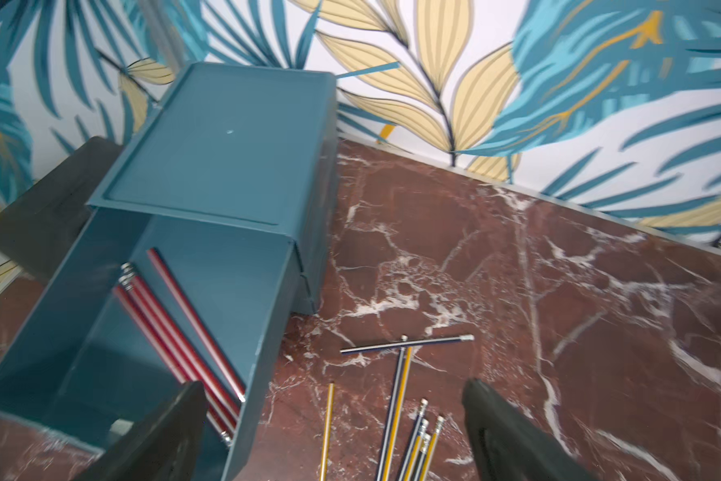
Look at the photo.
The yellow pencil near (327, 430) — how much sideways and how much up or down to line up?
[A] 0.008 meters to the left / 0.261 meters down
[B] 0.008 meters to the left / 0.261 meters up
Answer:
[A]
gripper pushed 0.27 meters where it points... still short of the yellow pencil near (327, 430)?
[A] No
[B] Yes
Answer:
[A]
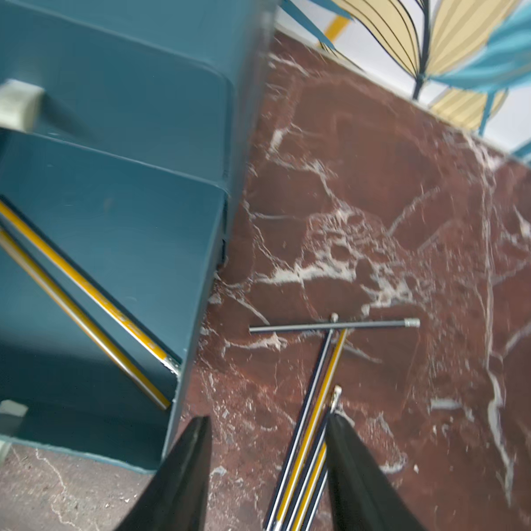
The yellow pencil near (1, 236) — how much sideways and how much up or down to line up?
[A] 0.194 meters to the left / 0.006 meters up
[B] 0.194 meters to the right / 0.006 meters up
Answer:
[A]
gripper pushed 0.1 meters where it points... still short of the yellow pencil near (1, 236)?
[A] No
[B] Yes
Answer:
[B]
